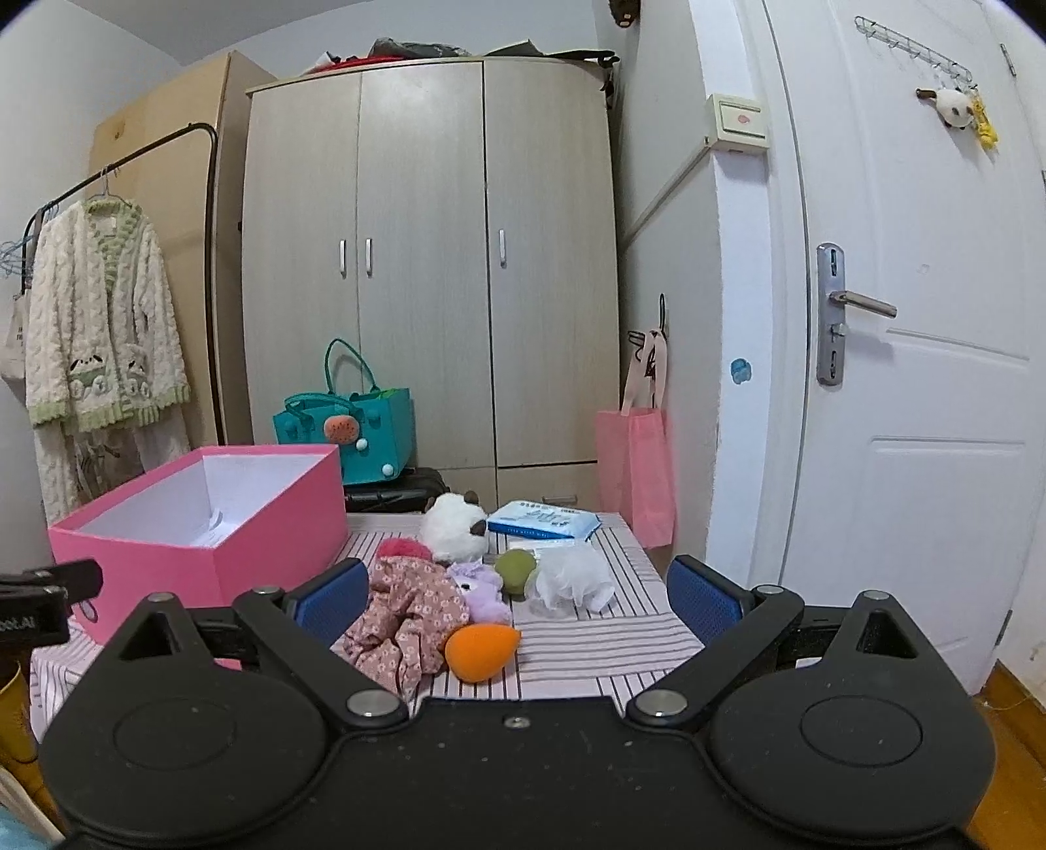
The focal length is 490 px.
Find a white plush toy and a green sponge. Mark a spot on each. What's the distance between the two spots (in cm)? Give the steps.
White plush toy: at (454, 526), depth ≈ 45.4 cm
Green sponge: at (516, 568), depth ≈ 42.0 cm
Gap in the image plane ≈ 6.6 cm
Depth gap = 45.4 - 42.0 = 3.4 cm
Distance = √(gap in the image plane² + depth gap²) = √(6.6² + 3.4²) = 7.4 cm
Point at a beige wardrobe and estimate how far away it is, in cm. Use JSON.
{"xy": [425, 262], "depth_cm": 117.8}
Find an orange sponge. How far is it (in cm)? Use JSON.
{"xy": [480, 650], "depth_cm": 30.5}
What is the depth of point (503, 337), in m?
1.25
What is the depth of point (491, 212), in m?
1.16
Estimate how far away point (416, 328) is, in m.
1.22
